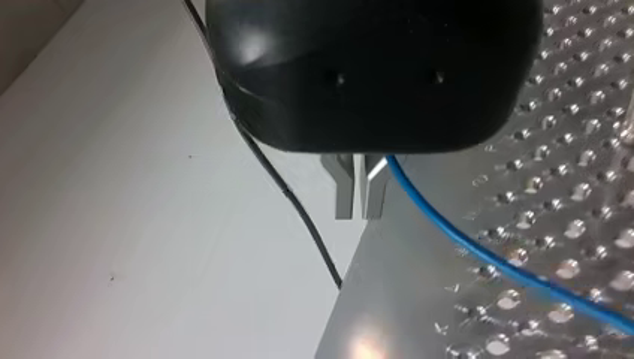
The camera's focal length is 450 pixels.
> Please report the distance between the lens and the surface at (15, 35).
approximately 200.7 centimeters
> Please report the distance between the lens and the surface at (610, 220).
approximately 20.0 centimeters
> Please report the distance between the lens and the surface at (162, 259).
approximately 119.2 centimeters
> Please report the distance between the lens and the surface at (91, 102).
approximately 171.3 centimeters
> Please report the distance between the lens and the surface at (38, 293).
approximately 126.4 centimeters
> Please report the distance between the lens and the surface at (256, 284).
approximately 106.5 centimeters
